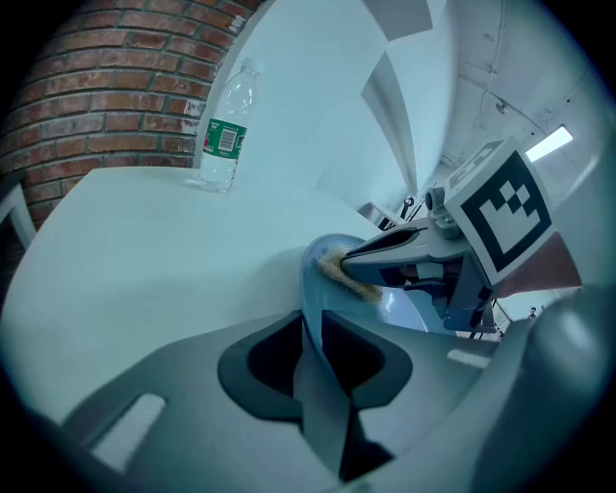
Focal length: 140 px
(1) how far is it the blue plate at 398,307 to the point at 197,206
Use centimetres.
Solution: About 33.2 centimetres.
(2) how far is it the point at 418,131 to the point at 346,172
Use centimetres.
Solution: About 89.3 centimetres.
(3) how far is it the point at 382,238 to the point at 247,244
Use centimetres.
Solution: About 16.6 centimetres.
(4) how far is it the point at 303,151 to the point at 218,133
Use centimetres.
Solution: About 32.0 centimetres.
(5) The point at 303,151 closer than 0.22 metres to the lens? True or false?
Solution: False.
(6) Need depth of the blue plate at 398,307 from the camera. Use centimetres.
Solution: About 18.7 centimetres.
